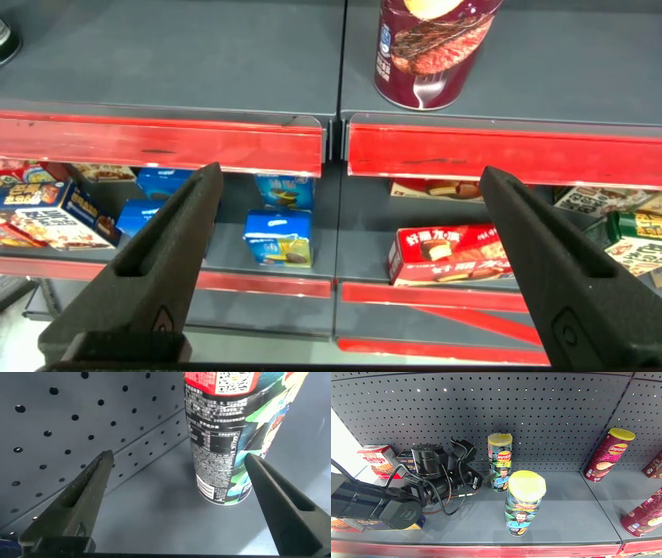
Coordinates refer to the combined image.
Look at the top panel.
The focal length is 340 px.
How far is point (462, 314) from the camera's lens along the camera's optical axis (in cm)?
80.4

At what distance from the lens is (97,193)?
64.1 centimetres

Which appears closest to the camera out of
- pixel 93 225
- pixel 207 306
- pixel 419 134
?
pixel 419 134

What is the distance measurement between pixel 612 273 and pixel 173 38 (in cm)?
32.0

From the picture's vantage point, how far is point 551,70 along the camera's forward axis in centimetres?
24.6

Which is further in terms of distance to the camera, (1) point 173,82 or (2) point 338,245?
(2) point 338,245

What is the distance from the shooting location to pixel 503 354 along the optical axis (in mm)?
787

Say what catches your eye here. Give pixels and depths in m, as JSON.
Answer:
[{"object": "red box", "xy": [450, 256], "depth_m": 0.474}]

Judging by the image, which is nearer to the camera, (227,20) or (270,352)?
(227,20)

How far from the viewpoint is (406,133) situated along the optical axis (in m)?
0.230

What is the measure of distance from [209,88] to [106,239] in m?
0.462

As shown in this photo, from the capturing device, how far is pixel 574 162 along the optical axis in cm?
23.4

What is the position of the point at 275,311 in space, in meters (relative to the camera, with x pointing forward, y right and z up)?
(0.882, -0.141, -0.328)

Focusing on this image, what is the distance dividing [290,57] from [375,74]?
2.81 inches

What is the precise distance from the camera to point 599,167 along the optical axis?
23.4cm

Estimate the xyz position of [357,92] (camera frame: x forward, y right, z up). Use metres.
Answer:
(0.244, 0.020, 0.068)

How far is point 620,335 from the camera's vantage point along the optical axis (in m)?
0.064

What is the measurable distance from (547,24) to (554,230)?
26.0 centimetres
